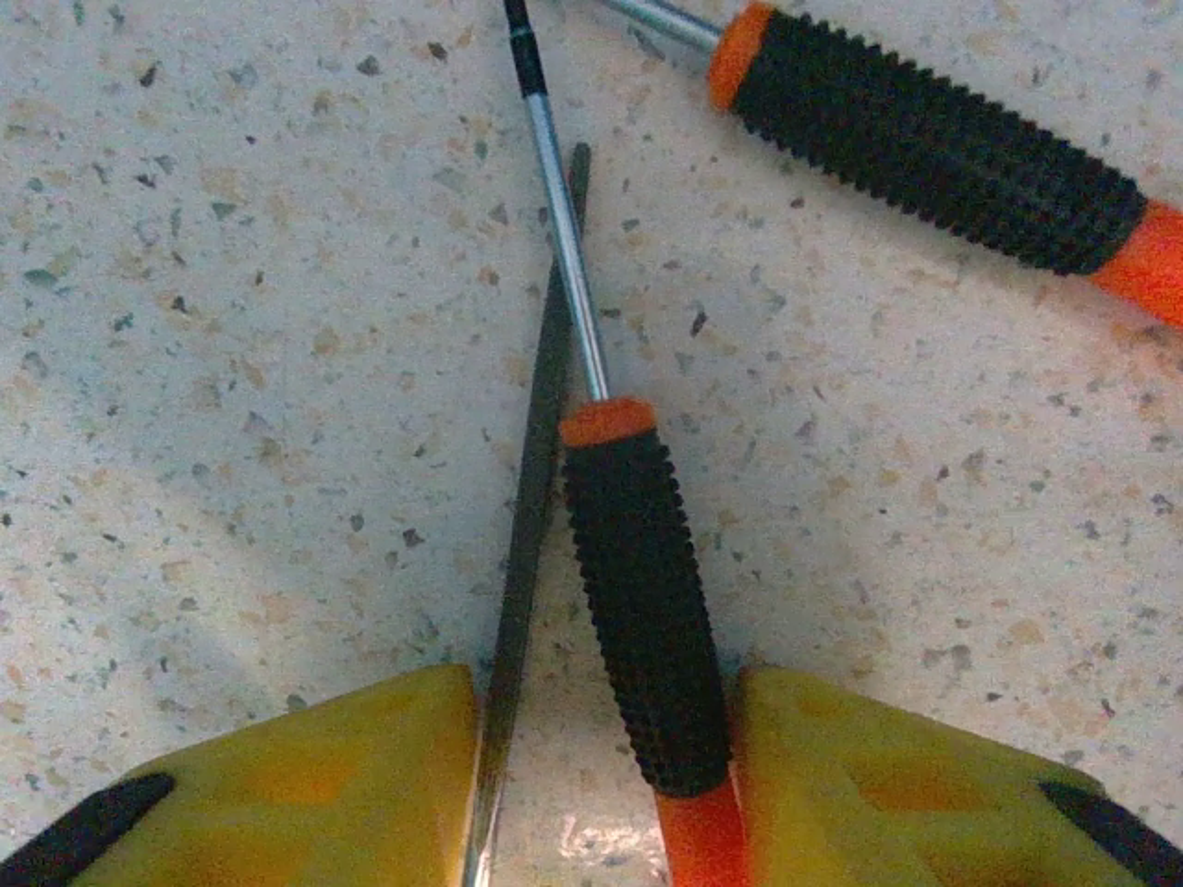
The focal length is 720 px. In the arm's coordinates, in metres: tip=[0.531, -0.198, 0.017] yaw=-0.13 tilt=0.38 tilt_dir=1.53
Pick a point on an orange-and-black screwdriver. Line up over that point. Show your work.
Orange-and-black screwdriver: at (638, 575)
Spot straight below the gripper: (601, 702)
Offset right in the image ~ 0.004 m
Offset up in the image ~ 0.020 m
Image right, in the arm's axes = (cos(yaw), sin(yaw)) = (cos(-0.13), sin(-0.13)) = (0.992, -0.130)
Image up, in the arm's axes = (-sin(yaw), cos(yaw)) = (0.130, 0.992)
Move = offset right * image right + offset up * image up = 0.004 * (0.992, -0.130) + 0.020 * (0.130, 0.992) = (0.007, 0.019) m
Target = tip + move = (0.531, -0.198) + (0.007, 0.019) = (0.538, -0.179) m
Distance to move = sqrt(0.007**2 + 0.019**2) = 0.02025 m
Lined up before the move (within 0.02 m)? 0.02025 >= 0.02, so no
